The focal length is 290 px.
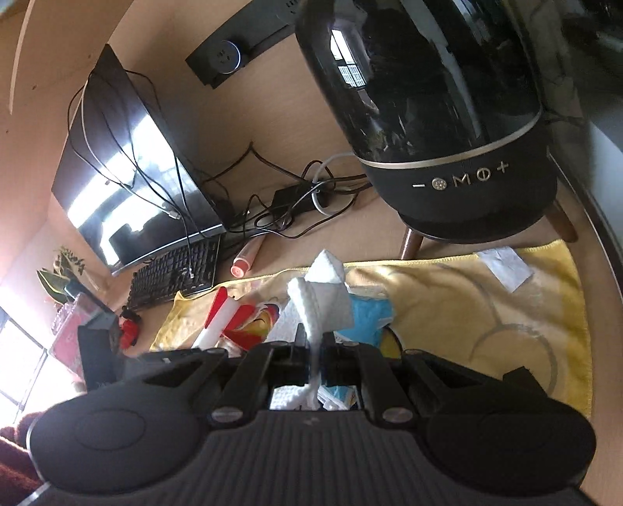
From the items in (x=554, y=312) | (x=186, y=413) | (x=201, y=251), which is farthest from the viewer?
(x=201, y=251)

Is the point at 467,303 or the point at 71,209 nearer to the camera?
the point at 467,303

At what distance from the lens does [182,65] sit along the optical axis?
402mm

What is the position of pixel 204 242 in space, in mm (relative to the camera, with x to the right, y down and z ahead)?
(-222, -42, 584)

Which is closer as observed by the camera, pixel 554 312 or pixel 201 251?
pixel 554 312

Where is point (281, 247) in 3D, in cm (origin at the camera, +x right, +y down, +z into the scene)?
(-4.9, -2.6, 50.4)

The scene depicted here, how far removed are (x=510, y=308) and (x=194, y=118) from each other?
59.2cm

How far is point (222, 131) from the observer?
504 millimetres

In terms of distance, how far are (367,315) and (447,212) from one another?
113 mm

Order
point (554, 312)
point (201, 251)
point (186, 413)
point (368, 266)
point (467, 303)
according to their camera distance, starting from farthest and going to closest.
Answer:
point (201, 251) > point (368, 266) > point (467, 303) > point (554, 312) > point (186, 413)

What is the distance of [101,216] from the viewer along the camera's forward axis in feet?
2.072

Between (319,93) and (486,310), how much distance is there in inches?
15.21

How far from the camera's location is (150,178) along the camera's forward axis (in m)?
0.459

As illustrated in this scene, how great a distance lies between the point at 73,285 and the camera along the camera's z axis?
778mm

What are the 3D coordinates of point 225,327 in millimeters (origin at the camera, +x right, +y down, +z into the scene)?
(-125, 96, 407)

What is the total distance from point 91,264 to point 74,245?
0.453ft

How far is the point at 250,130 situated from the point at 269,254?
23.3cm

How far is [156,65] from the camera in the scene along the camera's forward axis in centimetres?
40.5

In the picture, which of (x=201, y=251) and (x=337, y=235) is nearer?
(x=337, y=235)

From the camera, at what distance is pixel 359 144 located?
0.231m

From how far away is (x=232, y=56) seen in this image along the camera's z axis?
0.357m

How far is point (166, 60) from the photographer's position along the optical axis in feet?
1.294

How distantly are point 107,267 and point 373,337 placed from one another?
0.996m
